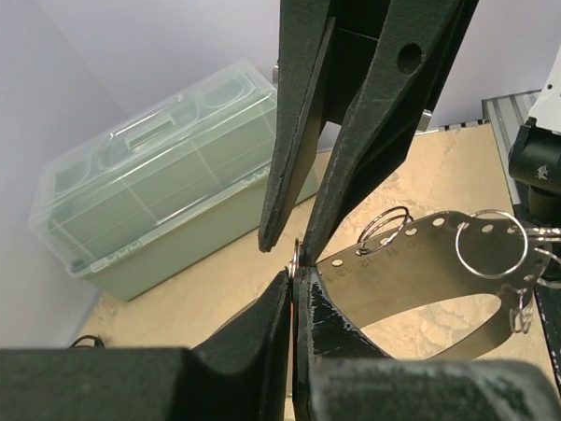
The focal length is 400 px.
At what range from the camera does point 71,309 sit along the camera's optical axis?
2.452ft

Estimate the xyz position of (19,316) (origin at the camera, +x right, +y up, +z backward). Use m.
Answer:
(-0.409, -0.168, -0.670)

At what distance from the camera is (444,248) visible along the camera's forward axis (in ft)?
0.449

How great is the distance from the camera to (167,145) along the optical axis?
59.7cm

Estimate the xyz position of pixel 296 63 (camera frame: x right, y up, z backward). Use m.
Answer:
(0.006, 0.050, -0.136)

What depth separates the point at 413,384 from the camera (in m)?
0.031

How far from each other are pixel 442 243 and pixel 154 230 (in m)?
0.558

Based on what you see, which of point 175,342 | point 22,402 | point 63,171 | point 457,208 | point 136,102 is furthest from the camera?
point 136,102

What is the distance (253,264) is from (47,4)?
0.616 metres

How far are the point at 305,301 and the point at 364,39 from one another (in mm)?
93

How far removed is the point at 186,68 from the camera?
81.0 cm

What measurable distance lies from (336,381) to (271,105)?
1.922 feet

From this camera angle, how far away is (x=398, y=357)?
0.463 m

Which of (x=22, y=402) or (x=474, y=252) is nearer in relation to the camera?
(x=22, y=402)

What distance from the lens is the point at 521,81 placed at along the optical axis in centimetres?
68.0

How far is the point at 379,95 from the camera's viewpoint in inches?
5.06

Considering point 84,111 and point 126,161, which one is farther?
point 84,111
